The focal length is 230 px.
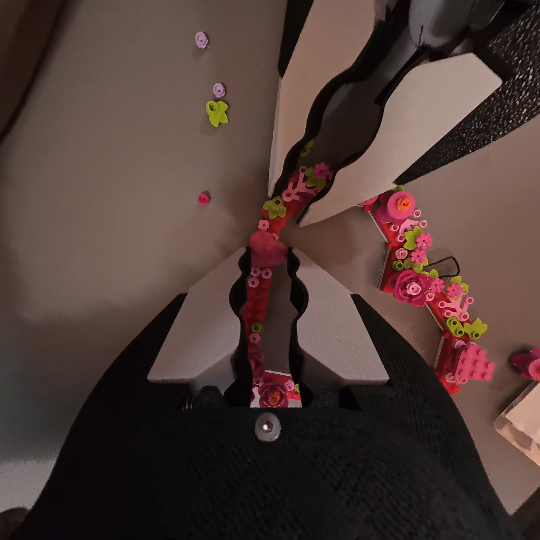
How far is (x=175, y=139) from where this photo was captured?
0.157m

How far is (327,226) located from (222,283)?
9.5 cm

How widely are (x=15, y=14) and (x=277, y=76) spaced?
0.153 metres

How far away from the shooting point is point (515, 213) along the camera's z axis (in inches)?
6.19

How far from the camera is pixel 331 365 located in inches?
2.64

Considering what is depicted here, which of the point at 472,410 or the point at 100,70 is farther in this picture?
the point at 472,410

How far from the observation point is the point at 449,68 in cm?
7.1

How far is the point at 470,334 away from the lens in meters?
0.156

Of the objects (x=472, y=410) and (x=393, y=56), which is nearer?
(x=393, y=56)

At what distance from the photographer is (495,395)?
0.175 metres

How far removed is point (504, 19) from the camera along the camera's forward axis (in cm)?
6.3

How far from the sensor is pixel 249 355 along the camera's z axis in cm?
16.0

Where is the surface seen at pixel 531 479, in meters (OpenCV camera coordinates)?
(0.212, 0.169, 0.184)

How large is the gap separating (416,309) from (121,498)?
187mm

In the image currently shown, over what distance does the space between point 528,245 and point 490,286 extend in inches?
1.46

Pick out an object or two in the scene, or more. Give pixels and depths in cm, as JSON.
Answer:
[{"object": "green stud", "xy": [256, 327], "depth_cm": 16.4}, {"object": "dark pink rose", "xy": [267, 248], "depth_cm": 14.7}]

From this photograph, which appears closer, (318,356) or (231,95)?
(318,356)

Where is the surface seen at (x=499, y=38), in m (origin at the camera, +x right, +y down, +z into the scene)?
(0.064, -0.065, 0.063)
